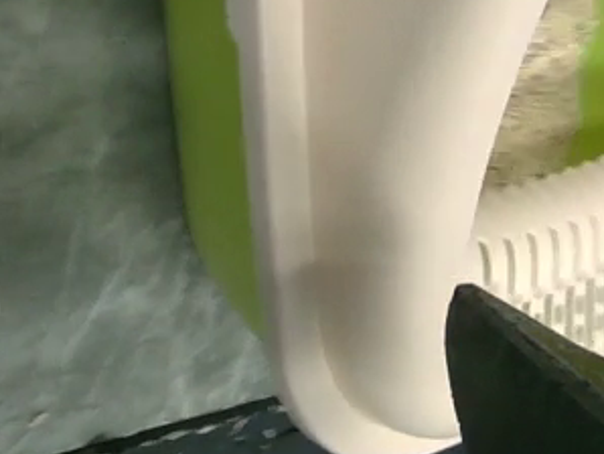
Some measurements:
Point (7, 428) closer than point (181, 406)? Return a boolean.
true
which is deeper point (39, 61) or point (276, 410)
point (276, 410)
Point (436, 422) or point (584, 120): which one is nearer the camera?
point (436, 422)
Give me the range from the camera to point (592, 438).
roughly 88 mm
